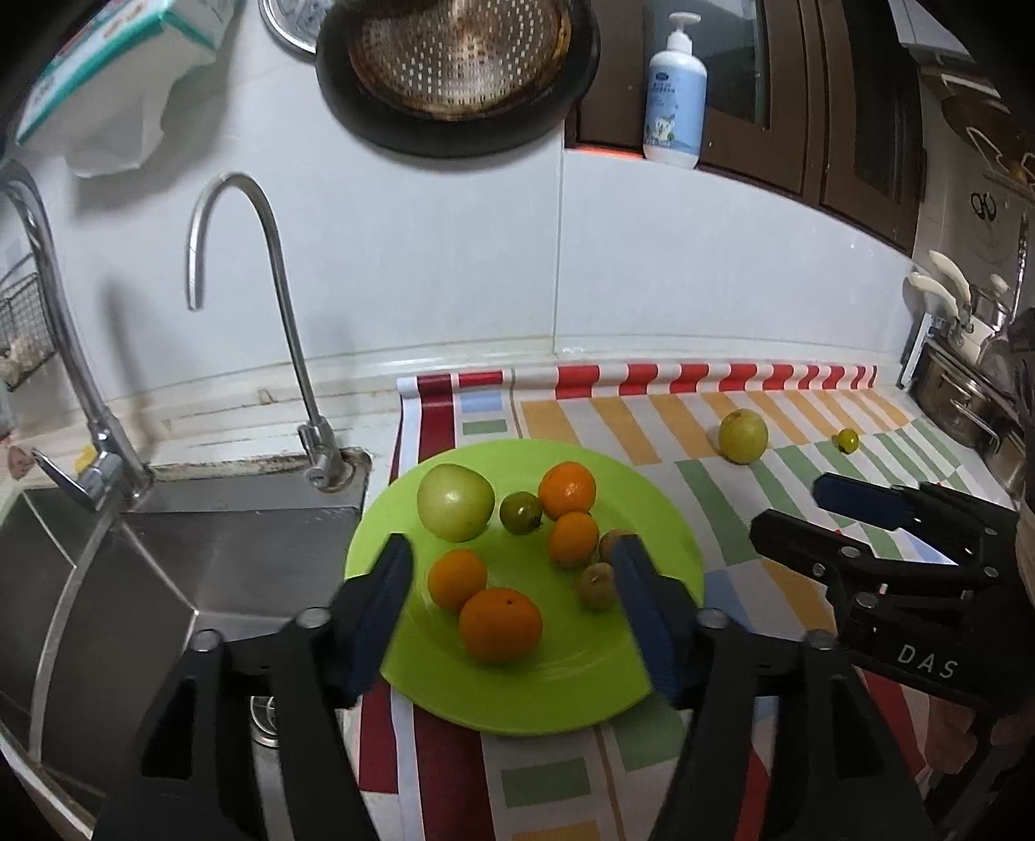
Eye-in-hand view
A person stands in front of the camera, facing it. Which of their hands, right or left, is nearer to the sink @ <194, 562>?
right
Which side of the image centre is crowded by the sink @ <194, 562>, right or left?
left
